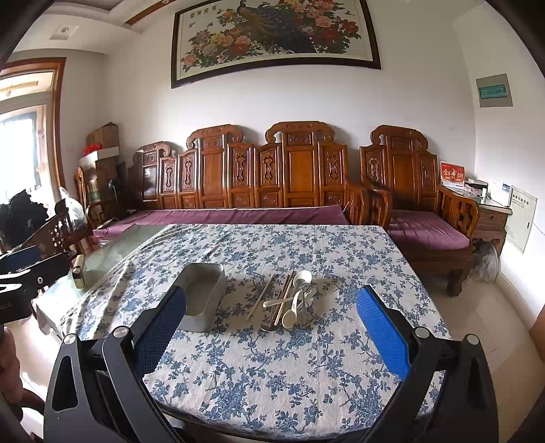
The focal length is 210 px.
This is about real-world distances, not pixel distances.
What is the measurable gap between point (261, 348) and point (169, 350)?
0.196 m

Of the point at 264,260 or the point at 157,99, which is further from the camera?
the point at 157,99

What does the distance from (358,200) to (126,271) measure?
3.749 feet

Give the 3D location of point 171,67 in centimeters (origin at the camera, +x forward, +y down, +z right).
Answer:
(135.0, -151.8, -93.0)

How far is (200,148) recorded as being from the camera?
1.593 meters

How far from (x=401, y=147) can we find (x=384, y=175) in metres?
0.280

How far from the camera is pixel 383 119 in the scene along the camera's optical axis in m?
1.288

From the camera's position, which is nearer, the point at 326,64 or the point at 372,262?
the point at 372,262

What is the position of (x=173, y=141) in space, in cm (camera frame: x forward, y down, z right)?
(165.1, -81.3, -90.0)

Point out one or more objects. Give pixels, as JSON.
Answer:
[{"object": "peacock painting", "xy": [272, 34]}]

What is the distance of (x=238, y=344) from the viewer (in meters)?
0.380

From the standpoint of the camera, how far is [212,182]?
162.9cm

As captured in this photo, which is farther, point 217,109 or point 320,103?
point 217,109

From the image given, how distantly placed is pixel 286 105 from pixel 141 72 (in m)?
1.637

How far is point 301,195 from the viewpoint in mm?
1516

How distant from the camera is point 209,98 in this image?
1.463m

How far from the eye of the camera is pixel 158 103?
1.524 metres

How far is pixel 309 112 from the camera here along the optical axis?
1395 millimetres
